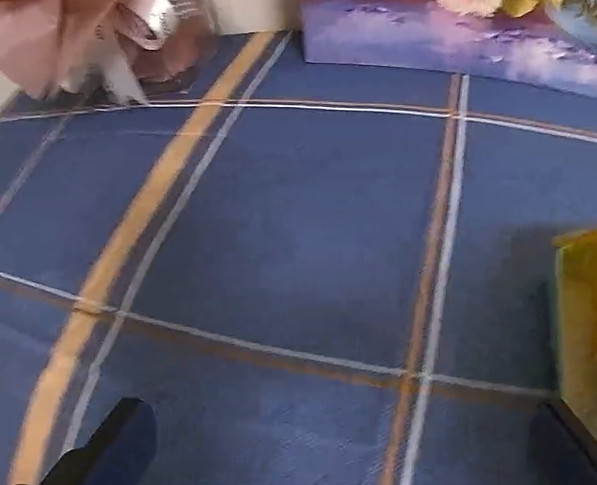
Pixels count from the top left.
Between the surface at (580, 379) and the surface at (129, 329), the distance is 26.7 centimetres.
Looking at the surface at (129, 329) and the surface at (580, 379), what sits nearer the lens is the surface at (580, 379).
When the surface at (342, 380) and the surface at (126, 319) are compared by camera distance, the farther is the surface at (126, 319).
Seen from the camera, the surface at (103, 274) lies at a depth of 31.2 centimetres.
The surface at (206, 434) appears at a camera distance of 22.6 centimetres.
